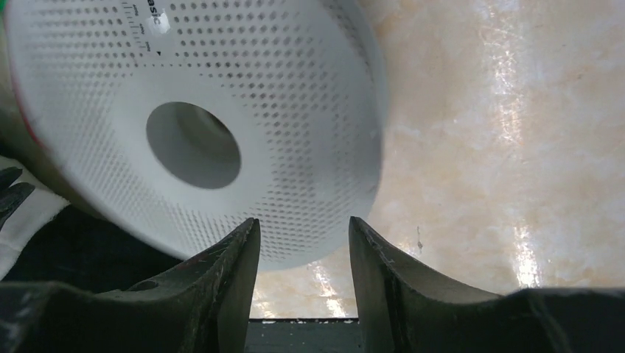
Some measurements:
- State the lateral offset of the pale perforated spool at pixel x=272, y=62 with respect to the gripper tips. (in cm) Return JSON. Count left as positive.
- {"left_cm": 1.3}
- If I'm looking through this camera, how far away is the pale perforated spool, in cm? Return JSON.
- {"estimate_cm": 13.6}
